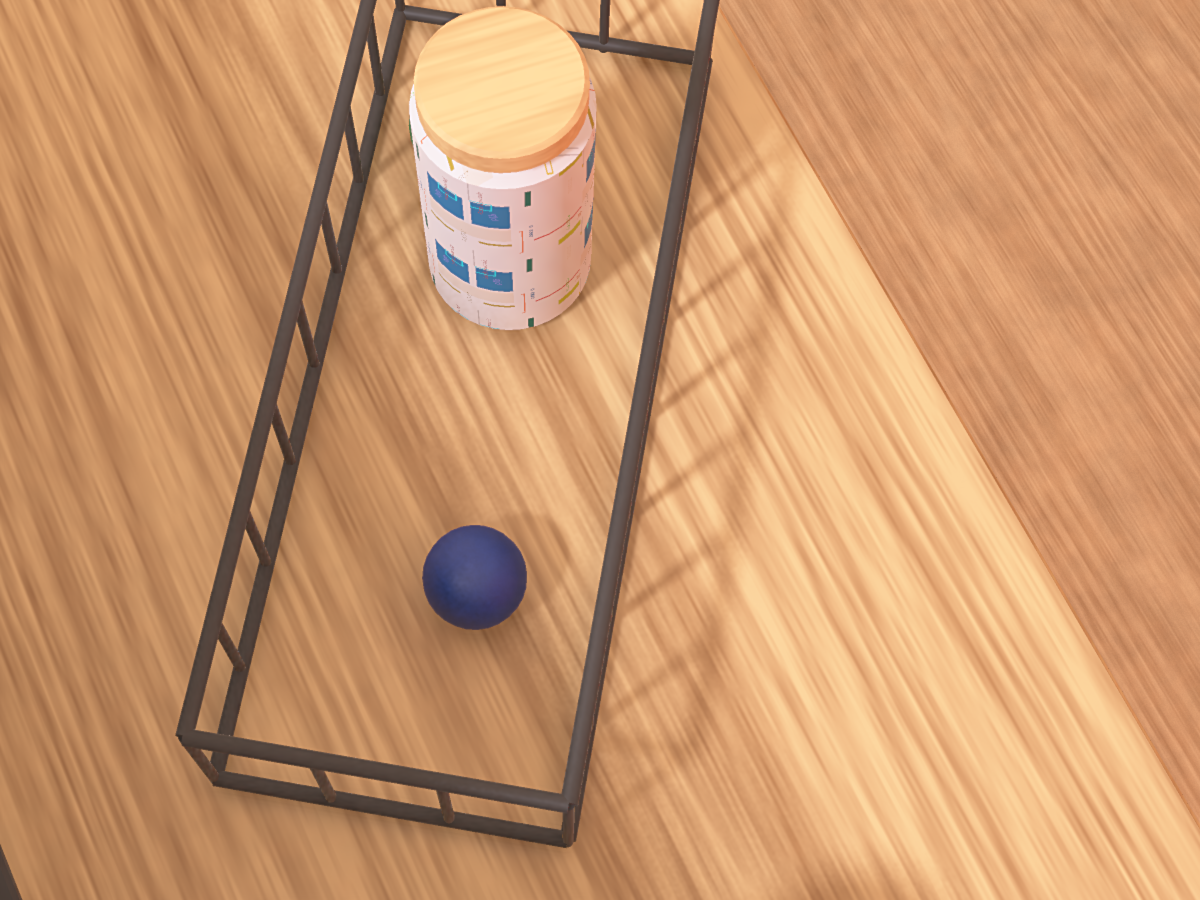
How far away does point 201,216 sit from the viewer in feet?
2.968

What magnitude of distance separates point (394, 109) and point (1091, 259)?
3.510 feet

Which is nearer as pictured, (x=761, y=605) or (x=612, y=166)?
(x=761, y=605)

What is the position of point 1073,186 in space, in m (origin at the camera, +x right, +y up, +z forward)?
(0.440, 0.245, 1.874)

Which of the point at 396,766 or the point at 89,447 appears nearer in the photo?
the point at 396,766

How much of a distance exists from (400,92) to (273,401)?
8.11 inches

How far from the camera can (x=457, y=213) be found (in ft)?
2.593

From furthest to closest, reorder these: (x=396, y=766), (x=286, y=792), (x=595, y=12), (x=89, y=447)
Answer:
(x=595, y=12) → (x=89, y=447) → (x=286, y=792) → (x=396, y=766)

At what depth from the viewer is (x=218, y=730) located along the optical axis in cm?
81.4

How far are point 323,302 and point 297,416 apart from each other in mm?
55

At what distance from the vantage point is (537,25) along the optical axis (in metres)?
0.765

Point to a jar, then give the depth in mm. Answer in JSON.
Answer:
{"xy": [505, 165], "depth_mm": 751}

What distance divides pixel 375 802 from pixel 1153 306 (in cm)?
121.7

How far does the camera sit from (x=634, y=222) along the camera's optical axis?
0.908 m

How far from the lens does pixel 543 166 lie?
762mm

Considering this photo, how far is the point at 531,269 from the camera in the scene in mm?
829

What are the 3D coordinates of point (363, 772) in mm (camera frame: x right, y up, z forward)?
(-86, -118, 736)

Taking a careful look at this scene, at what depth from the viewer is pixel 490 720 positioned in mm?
824
